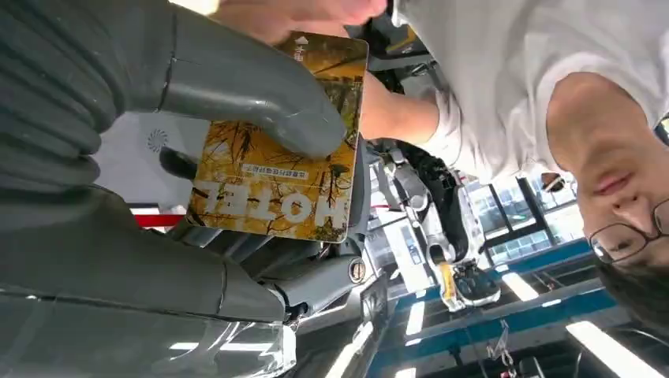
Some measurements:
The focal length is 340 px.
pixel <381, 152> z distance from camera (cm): 188
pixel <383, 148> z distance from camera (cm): 188
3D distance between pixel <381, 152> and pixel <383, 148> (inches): 1
